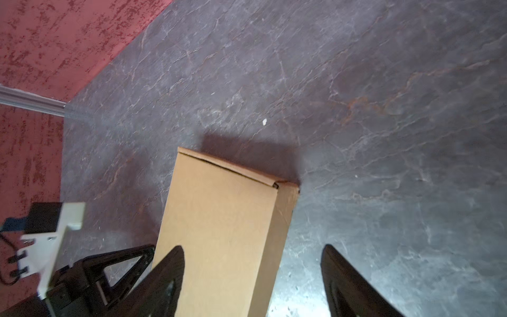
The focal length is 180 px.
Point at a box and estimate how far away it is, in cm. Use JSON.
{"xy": [228, 213], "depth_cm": 18.6}
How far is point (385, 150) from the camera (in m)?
0.159
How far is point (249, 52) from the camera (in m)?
0.240
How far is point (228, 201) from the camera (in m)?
0.188
